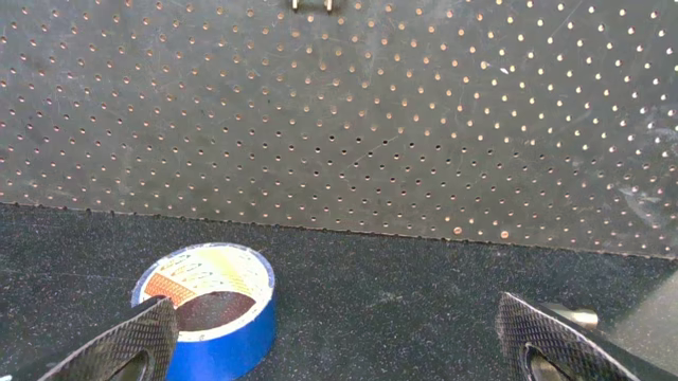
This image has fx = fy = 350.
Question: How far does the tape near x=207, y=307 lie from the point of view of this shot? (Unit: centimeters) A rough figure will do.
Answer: 28 centimeters

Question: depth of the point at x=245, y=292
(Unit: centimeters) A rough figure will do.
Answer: 30 centimeters

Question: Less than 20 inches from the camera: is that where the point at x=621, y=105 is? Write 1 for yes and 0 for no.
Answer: 1

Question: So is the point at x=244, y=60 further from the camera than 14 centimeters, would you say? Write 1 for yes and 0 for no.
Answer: 1

